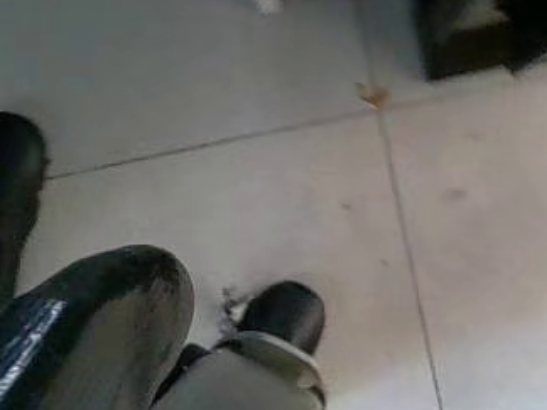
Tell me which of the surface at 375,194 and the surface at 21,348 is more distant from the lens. The surface at 375,194.
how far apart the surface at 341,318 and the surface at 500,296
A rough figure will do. Around 15 cm.
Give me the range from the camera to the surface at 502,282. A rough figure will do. Around 63 cm.
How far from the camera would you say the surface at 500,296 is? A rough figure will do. Around 63 cm.
